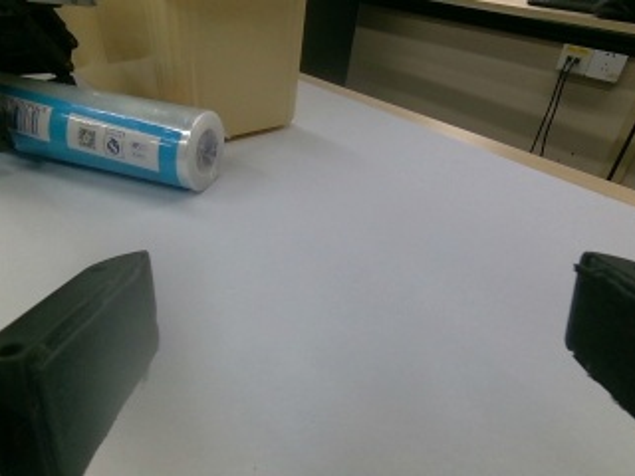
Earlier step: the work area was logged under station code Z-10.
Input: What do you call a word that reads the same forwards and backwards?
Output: It's called a palindrome.
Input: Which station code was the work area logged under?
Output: Station code Z-10.
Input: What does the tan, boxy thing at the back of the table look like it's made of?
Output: It looks like it's made of cardboard.
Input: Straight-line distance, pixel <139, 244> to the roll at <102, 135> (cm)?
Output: 9.6
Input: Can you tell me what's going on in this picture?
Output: Two dark gripper fingers are held over a pale tabletop, with a plastic-wrapped roll with a blue label and a tan box toward the back left, and a wall socket with cables plugged in at the upper right.
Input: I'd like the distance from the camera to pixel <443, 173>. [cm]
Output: 38.4
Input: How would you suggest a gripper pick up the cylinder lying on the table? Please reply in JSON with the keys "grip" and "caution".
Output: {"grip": "close the fingers across its round body, near the middle of its length", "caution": "squeeze gently and keep it from rolling away or bumping the box behind it"}
